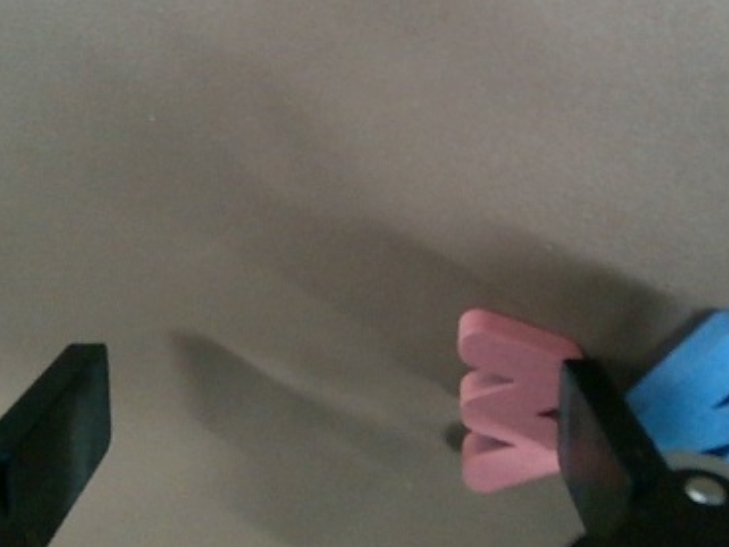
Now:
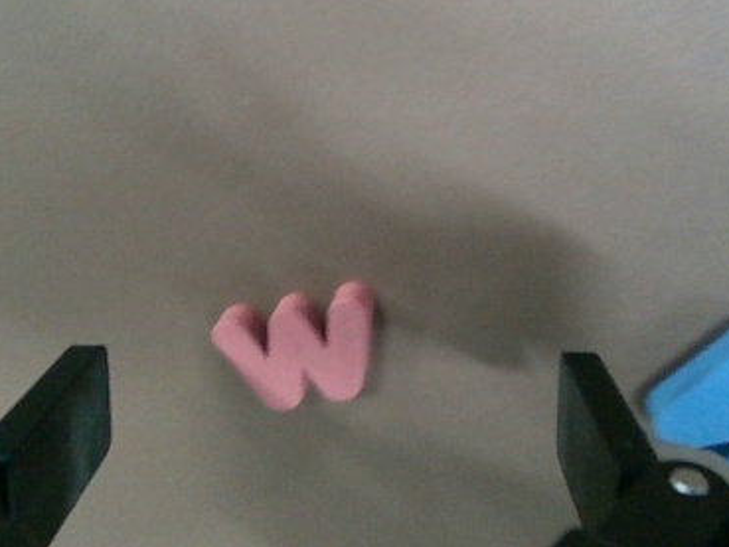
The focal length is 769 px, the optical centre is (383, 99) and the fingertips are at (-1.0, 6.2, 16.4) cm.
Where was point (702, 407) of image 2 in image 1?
[682, 410]
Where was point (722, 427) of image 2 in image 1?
[705, 430]
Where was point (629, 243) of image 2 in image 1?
[611, 247]
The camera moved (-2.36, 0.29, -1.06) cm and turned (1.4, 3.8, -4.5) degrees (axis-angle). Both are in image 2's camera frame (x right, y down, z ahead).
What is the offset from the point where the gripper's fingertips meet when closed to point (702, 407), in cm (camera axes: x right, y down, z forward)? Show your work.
In image 1: (682, 410)
Lens distortion: small
With the camera's turn undone = (682, 410) rotated by (-1.4, -3.8, 4.5) degrees = (602, 445)
Disparity in x = 602 - 702 = -100 px
Pixels from centre = 602 - 383 = 219 px
Depth = (focal length * move right - pixels from centre * move ahead) / disparity = (769 * (-2.36) - 219 * (-1.06)) / (-100) = (-1814.84 - (-232.14)) / (-100) = -1582.7 / (-100) = 15.8 cm
Right of the camera = (x - centre x) * depth / focal length = (702 - 383) * 15.8 / 769 = 6.6 cm
Down from the camera = (y - centre y) * depth / focal length = (407 - 99) * 15.8 / 769 = 6.3 cm
From the fingertips = (right, down, depth) - fingertips = (6.6, 6.3, 15.8) - (-1.0, 6.2, 16.4) = (7.6, 0.1, -0.6) cm
Would closing now pinch that exact spot? no
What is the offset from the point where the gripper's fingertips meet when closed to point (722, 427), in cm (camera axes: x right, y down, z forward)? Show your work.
In image 1: (705, 430)
Lens distortion: small
With the camera's turn undone = (705, 430) rotated by (-1.4, -3.8, 4.5) degrees = (623, 466)
Disparity in x = 623 - 722 = -99 px
Pixels from centre = 623 - 383 = 240 px
Depth = (focal length * move right - pixels from centre * move ahead) / disparity = (769 * (-2.36) - 240 * (-1.06)) / (-99) = (-1814.84 - (-254.4)) / (-99) = -1560.44 / (-99) = 15.8 cm
Right of the camera = (x - centre x) * depth / focal length = (722 - 383) * 15.8 / 769 = 7.0 cm
Down from the camera = (y - centre y) * depth / focal length = (427 - 99) * 15.8 / 769 = 6.7 cm
From the fingertips = (right, down, depth) - fingertips = (7.0, 6.7, 15.8) - (-1.0, 6.2, 16.4) = (8.0, 0.5, -0.6) cm
Would closing now pinch that exact spot? no
